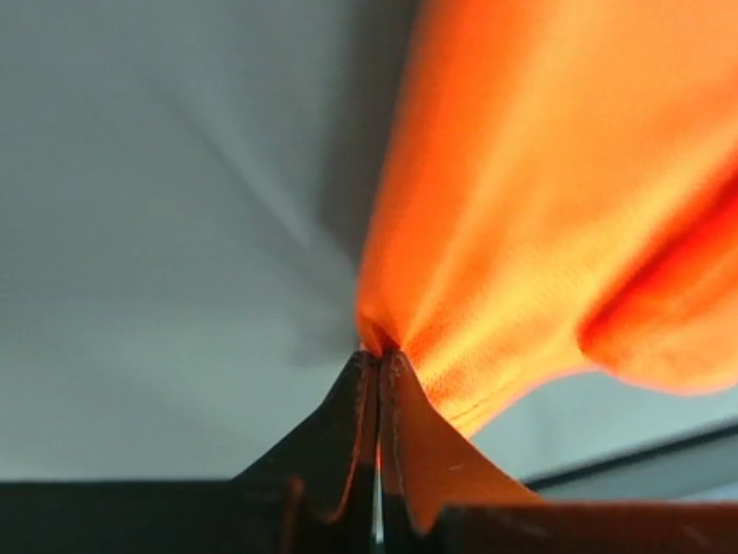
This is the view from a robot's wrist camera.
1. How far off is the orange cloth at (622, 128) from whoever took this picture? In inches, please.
Approximately 5.3 in.
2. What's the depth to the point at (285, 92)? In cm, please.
Approximately 10.4 cm.
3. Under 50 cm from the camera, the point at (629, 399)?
Yes.
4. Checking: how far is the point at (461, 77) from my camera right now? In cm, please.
Approximately 11.6 cm.
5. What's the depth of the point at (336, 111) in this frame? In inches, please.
Approximately 4.3 in.
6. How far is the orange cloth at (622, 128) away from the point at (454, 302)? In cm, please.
Approximately 5.6 cm.
